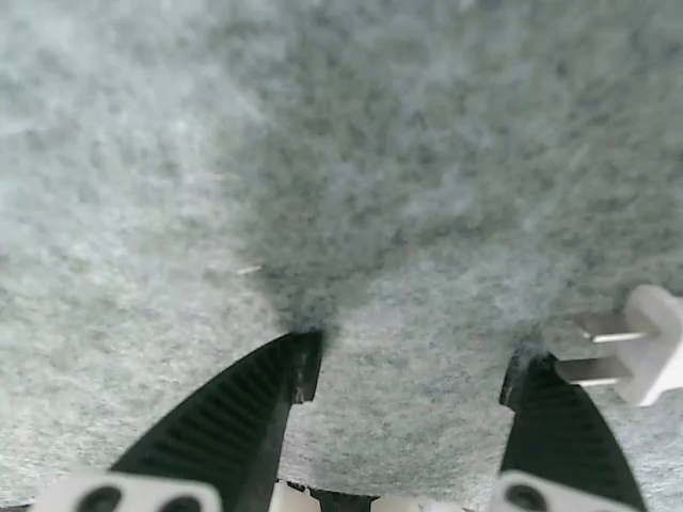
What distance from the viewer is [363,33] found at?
63 mm

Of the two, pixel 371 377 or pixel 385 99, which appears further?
pixel 371 377

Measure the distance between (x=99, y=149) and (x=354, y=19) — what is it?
4.6cm

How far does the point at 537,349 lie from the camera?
0.387ft

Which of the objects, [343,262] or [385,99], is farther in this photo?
[343,262]

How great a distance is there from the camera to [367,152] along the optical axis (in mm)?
77

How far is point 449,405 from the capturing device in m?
0.145

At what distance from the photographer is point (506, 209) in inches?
3.36

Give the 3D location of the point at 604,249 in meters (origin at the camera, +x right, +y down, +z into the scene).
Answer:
(0.048, -0.001, 0.093)

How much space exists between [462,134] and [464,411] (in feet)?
0.329

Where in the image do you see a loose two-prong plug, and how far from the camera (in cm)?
[646,348], 10.8 cm

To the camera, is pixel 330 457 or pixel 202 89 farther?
pixel 330 457

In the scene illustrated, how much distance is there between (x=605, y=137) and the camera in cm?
7.4

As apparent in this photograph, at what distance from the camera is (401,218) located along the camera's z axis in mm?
88

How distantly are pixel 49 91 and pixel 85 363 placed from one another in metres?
0.085

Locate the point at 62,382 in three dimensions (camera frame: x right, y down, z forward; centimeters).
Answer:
(-8.4, 3.6, 14.0)

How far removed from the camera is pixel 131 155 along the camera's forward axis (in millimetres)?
79

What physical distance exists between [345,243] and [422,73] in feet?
0.120
